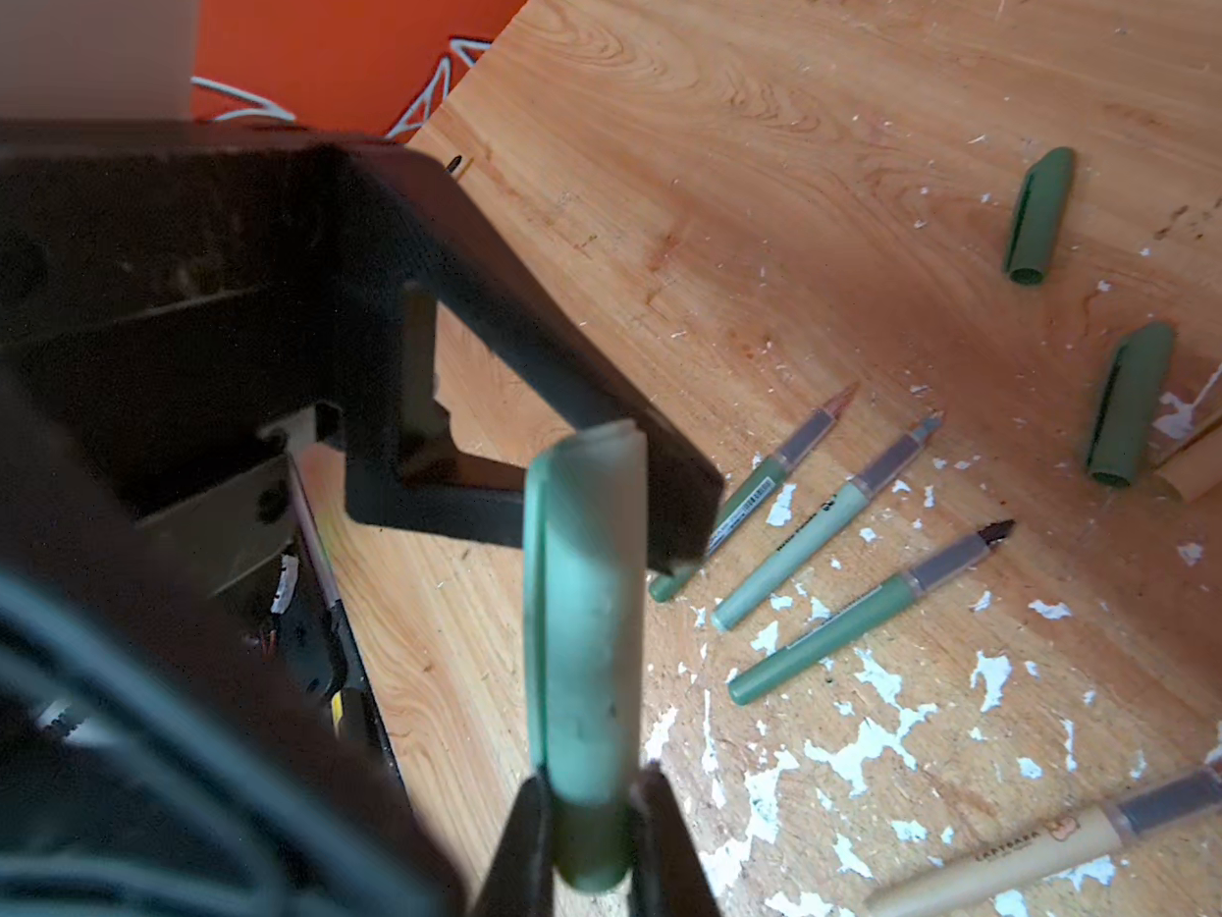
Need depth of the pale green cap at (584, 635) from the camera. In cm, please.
8.3
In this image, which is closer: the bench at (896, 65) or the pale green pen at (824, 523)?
pale green pen
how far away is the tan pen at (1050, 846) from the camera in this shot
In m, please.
0.208
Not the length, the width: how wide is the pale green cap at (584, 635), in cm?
1.5
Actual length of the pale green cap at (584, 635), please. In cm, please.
5.7
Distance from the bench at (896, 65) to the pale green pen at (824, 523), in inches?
9.6
